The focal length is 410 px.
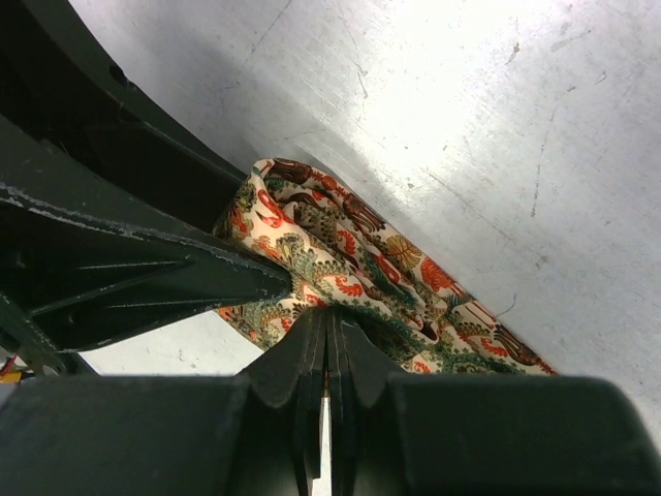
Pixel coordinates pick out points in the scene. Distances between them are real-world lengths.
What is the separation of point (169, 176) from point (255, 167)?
36mm

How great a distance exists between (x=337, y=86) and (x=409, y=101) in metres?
0.03

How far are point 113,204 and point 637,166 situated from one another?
0.14 meters

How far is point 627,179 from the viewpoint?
0.11m

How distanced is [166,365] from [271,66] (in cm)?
21.5

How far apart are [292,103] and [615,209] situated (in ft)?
0.36

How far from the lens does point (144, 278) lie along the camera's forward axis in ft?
0.41

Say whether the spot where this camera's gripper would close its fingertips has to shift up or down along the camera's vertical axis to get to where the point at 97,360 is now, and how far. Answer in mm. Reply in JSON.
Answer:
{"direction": "down", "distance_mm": 74}

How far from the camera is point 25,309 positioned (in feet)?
0.38

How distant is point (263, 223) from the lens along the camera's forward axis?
0.428 feet

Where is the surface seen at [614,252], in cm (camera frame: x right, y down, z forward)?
(8.5, 0.2, 11.9)

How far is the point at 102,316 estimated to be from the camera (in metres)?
0.14

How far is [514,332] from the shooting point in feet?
0.47

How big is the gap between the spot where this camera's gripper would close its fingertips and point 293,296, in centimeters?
1.2

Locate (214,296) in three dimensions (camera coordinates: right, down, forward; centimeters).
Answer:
(-3.9, 1.7, 13.8)

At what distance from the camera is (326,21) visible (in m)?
0.13

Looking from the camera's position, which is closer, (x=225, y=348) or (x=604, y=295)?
(x=604, y=295)

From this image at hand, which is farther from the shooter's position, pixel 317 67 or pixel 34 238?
pixel 317 67

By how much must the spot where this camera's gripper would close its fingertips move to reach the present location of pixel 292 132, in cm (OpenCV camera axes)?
(-1.1, -6.3, 0.7)

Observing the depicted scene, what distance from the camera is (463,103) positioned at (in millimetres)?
124

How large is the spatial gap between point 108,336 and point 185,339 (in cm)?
12.1

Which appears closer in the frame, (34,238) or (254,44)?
(34,238)

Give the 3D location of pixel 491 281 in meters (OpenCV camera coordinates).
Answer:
(0.057, 0.012, 0.142)

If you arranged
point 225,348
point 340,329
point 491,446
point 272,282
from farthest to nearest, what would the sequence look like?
point 225,348 > point 272,282 > point 340,329 > point 491,446

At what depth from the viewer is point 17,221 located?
0.355ft

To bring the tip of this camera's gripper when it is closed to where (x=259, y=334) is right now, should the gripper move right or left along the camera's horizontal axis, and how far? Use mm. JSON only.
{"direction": "left", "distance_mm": 24}

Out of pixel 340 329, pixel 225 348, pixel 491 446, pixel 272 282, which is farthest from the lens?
pixel 225 348
